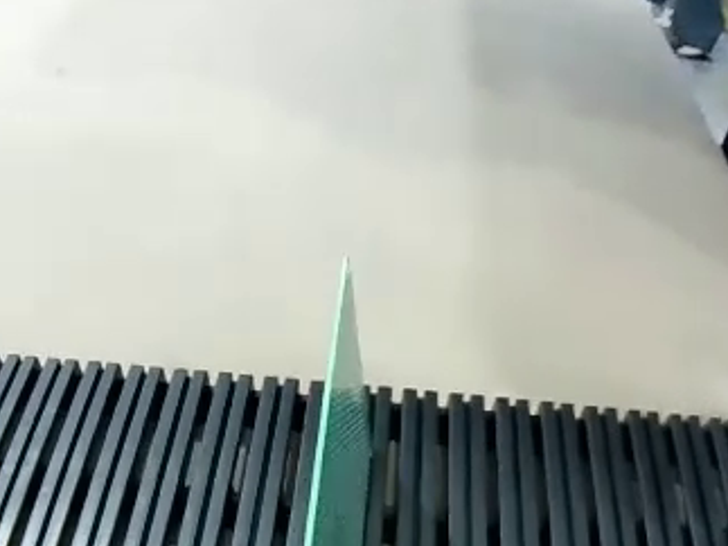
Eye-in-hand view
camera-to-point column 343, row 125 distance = 44 centimetres
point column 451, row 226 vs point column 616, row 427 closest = point column 616, row 427
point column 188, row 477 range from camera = 24 centimetres
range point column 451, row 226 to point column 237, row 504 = 18 centimetres
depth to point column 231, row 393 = 27 centimetres
